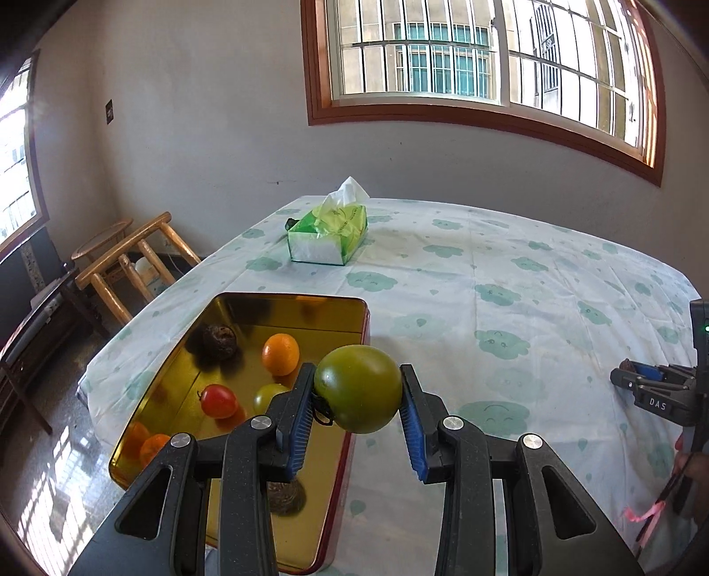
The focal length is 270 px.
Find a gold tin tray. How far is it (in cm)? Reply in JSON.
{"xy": [323, 322], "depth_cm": 28.9}
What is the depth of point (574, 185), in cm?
70.4
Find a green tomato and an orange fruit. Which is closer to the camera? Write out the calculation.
Green tomato: at (358, 379), depth: about 9.6 cm
Orange fruit: at (279, 355), depth: about 23.8 cm
Compare the depths: 9.6 < 23.8
Closer to the camera: green tomato
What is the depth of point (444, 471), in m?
0.064
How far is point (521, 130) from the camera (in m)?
0.681
